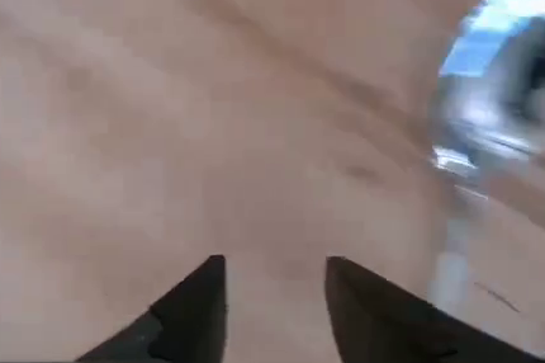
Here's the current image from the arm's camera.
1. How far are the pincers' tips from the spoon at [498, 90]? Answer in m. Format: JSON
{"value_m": 0.104}
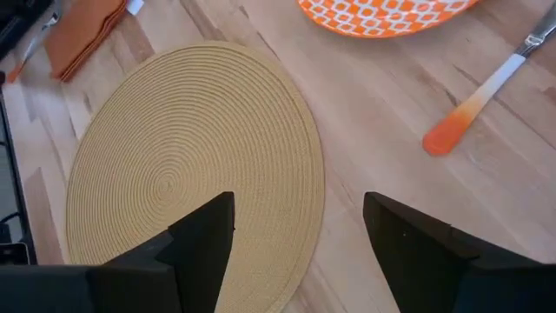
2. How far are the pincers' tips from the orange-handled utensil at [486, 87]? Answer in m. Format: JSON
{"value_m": 0.211}
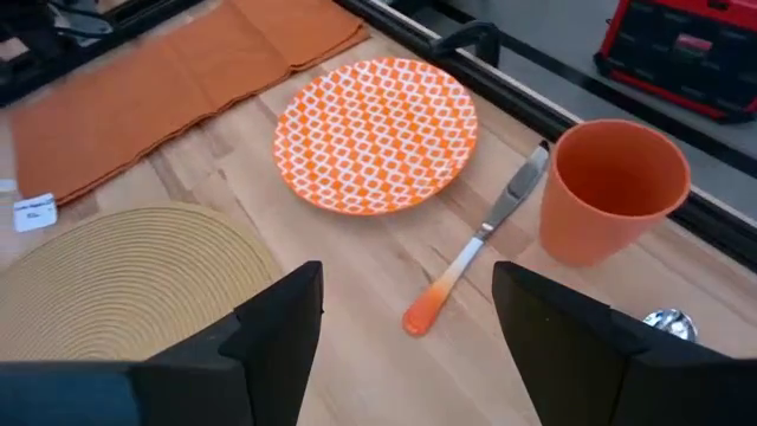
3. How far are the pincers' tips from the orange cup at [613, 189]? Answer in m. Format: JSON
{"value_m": 0.248}
